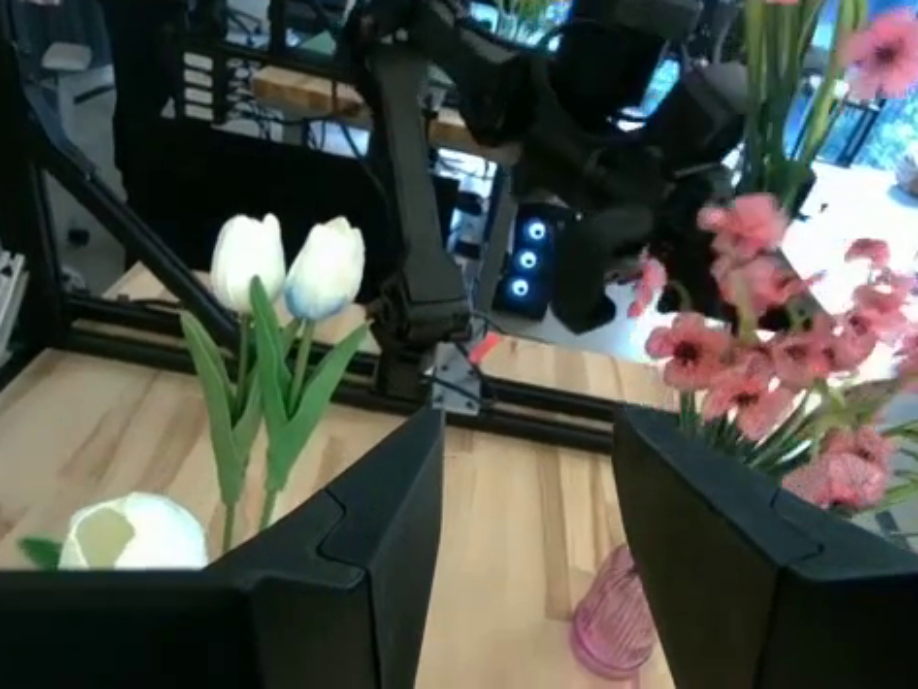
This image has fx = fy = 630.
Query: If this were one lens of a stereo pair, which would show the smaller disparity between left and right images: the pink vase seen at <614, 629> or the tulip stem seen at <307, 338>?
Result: The pink vase
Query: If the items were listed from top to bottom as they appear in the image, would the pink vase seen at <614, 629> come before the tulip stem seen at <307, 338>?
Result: No
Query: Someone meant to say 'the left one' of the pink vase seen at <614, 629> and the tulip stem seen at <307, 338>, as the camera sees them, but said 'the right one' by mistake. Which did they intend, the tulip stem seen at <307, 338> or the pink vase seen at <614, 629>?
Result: The tulip stem
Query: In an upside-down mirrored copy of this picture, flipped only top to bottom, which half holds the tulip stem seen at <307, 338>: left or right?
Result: Left
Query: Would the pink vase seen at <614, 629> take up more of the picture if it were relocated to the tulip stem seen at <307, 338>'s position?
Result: Yes
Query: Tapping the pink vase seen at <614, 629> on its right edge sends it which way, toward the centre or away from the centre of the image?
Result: Toward the centre
